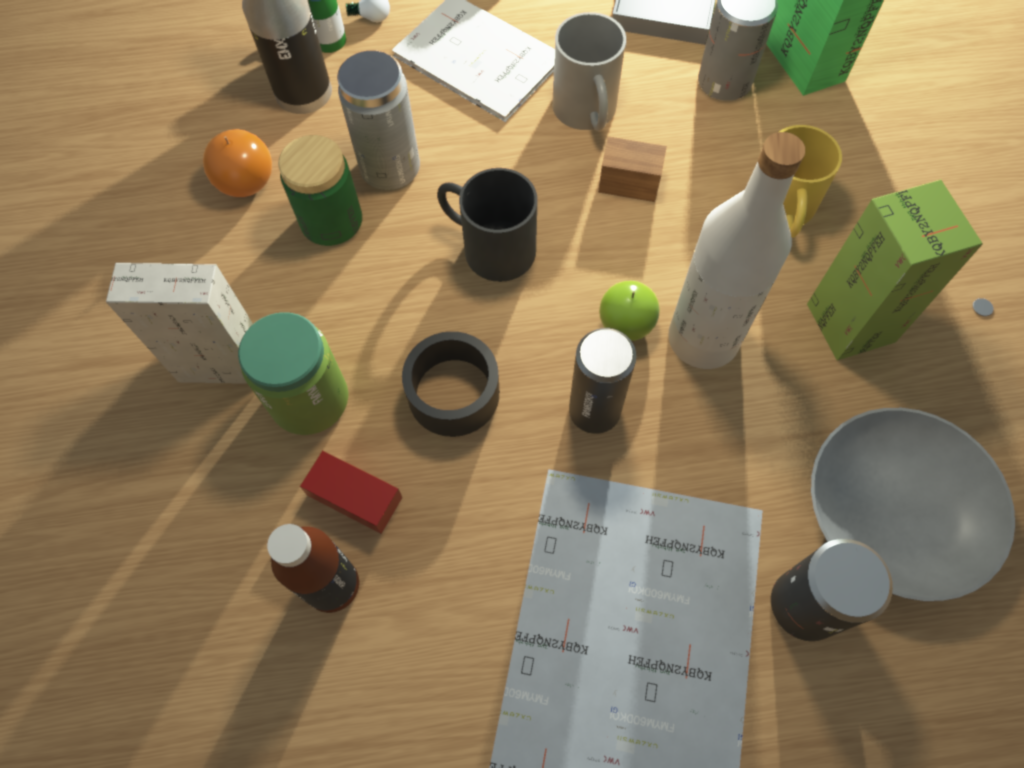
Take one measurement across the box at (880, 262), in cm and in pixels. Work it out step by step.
Actual span ≈ 10.3 cm
Edge pixels: (849, 235), (928, 305)
Span in pixels = sqrt((928 - 849)^2 + (305 - 235)^2) = 106 px
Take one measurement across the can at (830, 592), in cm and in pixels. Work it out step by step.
Actual span ≈ 6.3 cm
Edge pixels: (814, 552), (846, 629)
Span in pixels = sqrt((846 - 814)^2 + (629 - 552)^2) = 83 px
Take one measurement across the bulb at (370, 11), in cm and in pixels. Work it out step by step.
Actual span ≈ 5.5 cm
Edge pixels: (346, 11), (389, 11)
Span in pixels = 389 - 346 = 43 px
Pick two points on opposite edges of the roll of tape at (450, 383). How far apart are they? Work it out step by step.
Actual span ≈ 10.5 cm
Edge pixels: (447, 331), (454, 436)
Span in pixels = sqrt((454 - 447)^2 + (436 - 331)^2) = 105 px
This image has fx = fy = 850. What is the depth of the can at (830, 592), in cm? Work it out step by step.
Depth = focal length * actual span / span in pixels = 850 * 6.3 / 83 = 64.5 cm
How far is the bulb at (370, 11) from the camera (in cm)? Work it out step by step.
Depth = focal length * actual span / span in pixels = 850 * 5.5 / 43 = 108.7 cm
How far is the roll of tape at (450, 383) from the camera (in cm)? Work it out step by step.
Depth = focal length * actual span / span in pixels = 850 * 10.5 / 105 = 85.0 cm
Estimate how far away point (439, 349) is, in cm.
85.9
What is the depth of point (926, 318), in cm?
90.2
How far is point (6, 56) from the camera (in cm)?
106.9
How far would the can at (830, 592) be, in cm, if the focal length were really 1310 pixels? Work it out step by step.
Depth = focal length * actual span / span in pixels = 1310 * 6.3 / 83 = 99.4 cm
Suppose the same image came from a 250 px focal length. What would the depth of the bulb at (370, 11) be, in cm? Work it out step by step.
Depth = focal length * actual span / span in pixels = 250 * 5.5 / 43 = 32.0 cm
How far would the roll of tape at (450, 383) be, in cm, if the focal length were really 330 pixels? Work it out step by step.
Depth = focal length * actual span / span in pixels = 330 * 10.5 / 105 = 33.0 cm
